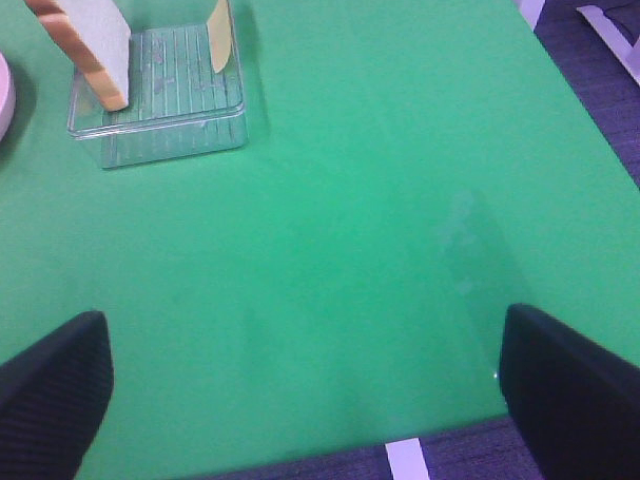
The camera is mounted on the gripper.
What's the forward offset of the upright slice at (x=82, y=27) from the fingertips along the tool axis?
Answer: 32.7 cm
how much do we shift the wrist sideways to center the fingers on the upright slice at (x=82, y=27)
Answer: 16.0 cm to the left
